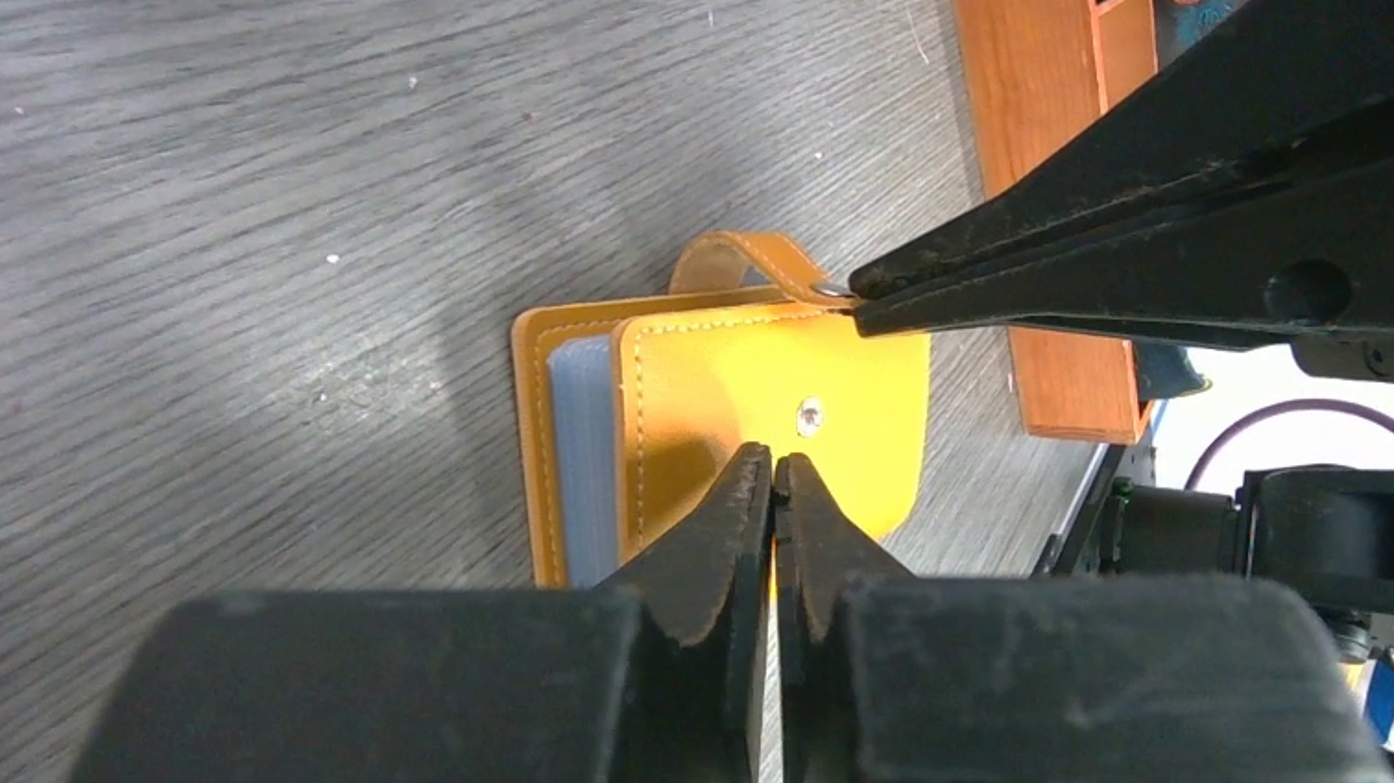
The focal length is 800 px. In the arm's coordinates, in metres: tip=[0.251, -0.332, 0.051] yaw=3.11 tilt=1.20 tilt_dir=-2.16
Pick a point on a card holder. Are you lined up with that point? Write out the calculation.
Card holder: at (726, 364)
Spot straight below the gripper: (631, 456)
Error right in the image: about -0.007 m, ignoring height (the point only appears right of the landing spot because of the viewpoint)
Error up in the image: about 0.019 m
Image right, in the arm's axes = (cos(yaw), sin(yaw)) = (cos(3.11), sin(3.11)) = (-1.000, 0.032)
Image up, in the arm's axes = (-sin(yaw), cos(yaw)) = (-0.032, -1.000)
Move = error right * image right + error up * image up = -0.007 * (-1.000, 0.032) + 0.019 * (-0.032, -1.000) = (0.006, -0.019) m
Goal = tip + move = (0.251, -0.332) + (0.006, -0.019) = (0.257, -0.351) m
Distance to move = sqrt(0.006^2 + (-0.019)^2) = 0.01992 m
Lined up (within 0.02 m)? 0.01992 < 0.02, so yes
